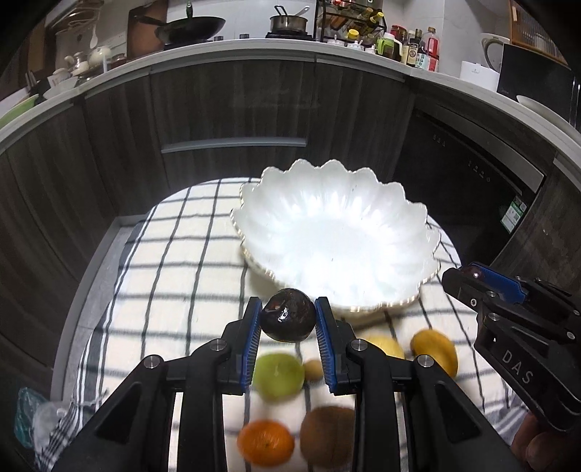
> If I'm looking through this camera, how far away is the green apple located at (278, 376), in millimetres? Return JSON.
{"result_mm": 165}
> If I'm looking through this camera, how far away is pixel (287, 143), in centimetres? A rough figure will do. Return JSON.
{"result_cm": 79}
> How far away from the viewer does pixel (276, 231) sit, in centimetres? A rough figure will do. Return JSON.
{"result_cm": 33}
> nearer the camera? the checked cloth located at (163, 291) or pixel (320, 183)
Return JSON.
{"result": "checked cloth located at (163, 291)"}
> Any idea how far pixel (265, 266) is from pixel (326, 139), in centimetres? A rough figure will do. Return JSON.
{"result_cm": 71}
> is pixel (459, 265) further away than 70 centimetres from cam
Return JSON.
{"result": false}
